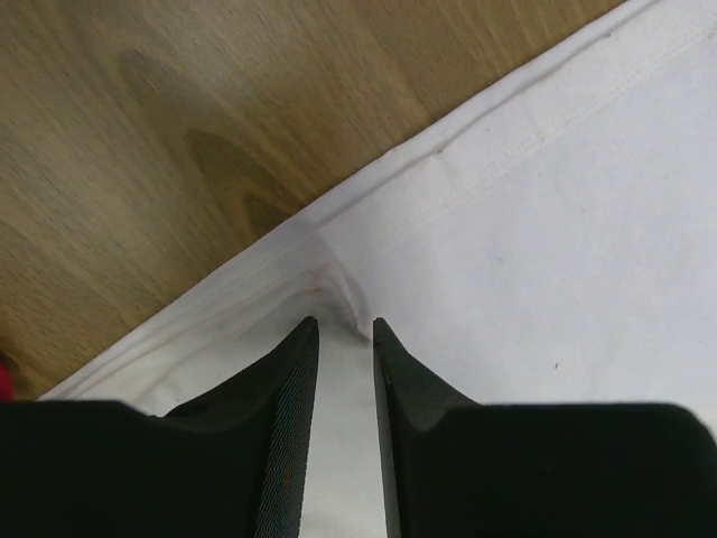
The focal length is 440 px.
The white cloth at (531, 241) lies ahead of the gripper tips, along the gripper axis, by 1.3 in.
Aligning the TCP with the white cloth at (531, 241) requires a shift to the right.
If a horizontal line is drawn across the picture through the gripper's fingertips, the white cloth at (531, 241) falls above it.
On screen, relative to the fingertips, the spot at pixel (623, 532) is lower.
